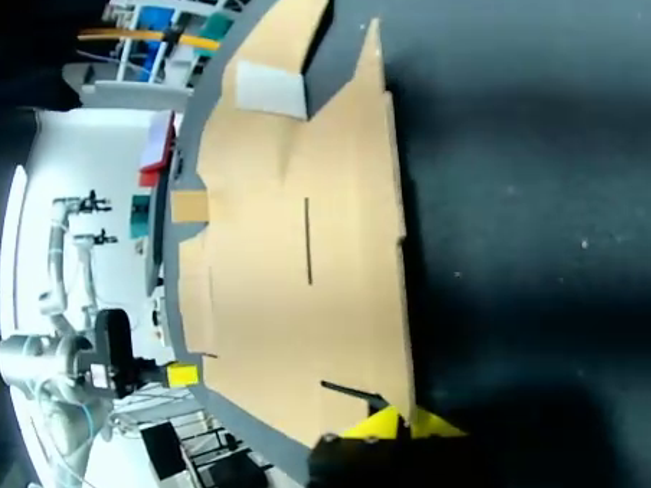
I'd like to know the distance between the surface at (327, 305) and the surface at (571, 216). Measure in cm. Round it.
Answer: 11 centimeters
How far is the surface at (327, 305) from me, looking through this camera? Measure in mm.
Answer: 136 millimeters
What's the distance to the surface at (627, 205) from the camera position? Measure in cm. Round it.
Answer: 5 centimeters
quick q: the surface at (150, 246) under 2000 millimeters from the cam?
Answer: yep
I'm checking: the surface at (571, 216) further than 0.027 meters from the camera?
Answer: yep
